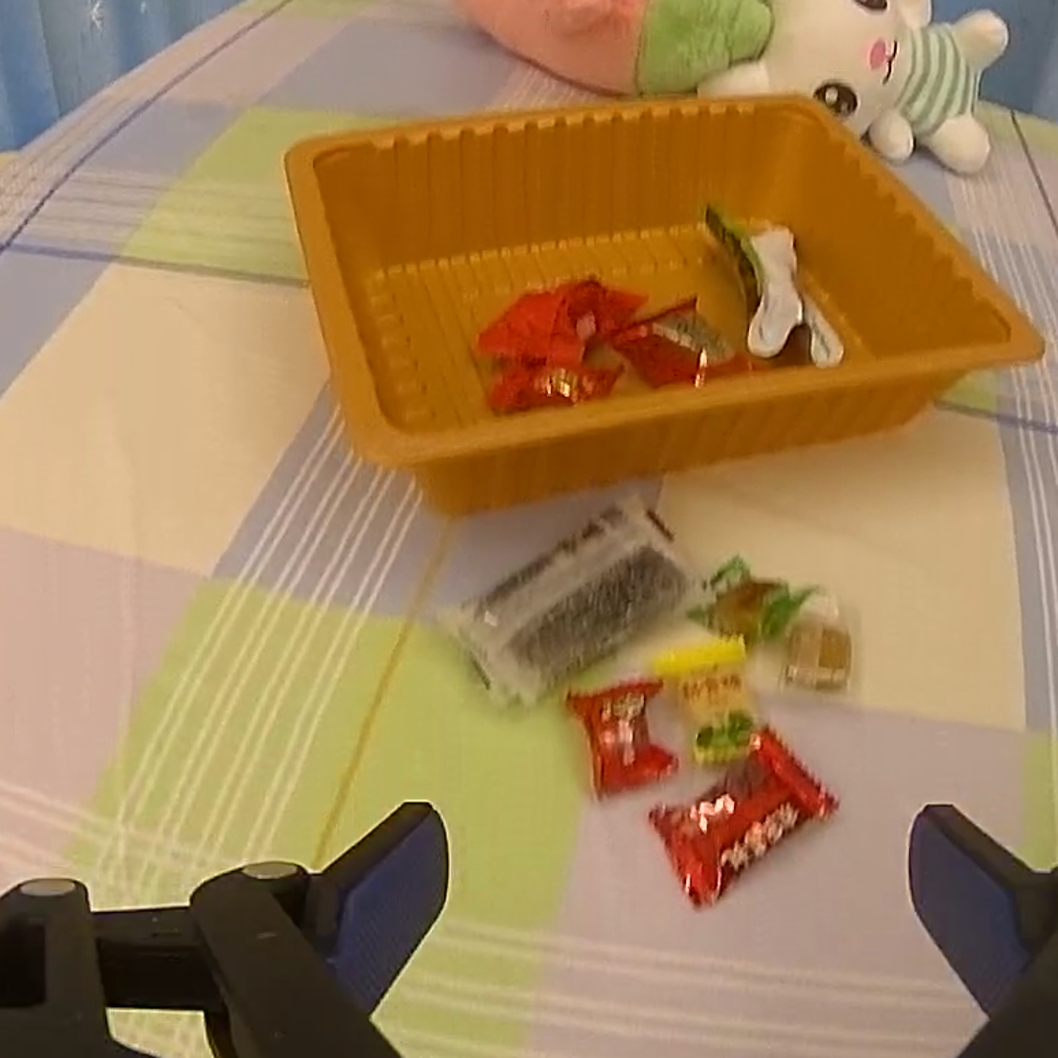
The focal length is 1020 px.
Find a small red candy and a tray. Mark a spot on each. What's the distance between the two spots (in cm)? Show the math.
Small red candy: pixel (718, 834), depth ≈ 29.3 cm
Tray: pixel (421, 223), depth ≈ 45.0 cm
Gap in the image plane ≈ 27.6 cm
Depth gap = 45.0 - 29.3 = 15.7 cm
Total distance = √(gap in the image plane² + depth gap²) = √(27.6² + 15.7²) = 31.8 cm
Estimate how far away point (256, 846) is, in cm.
27.8
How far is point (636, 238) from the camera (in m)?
0.498
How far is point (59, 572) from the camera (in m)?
0.326
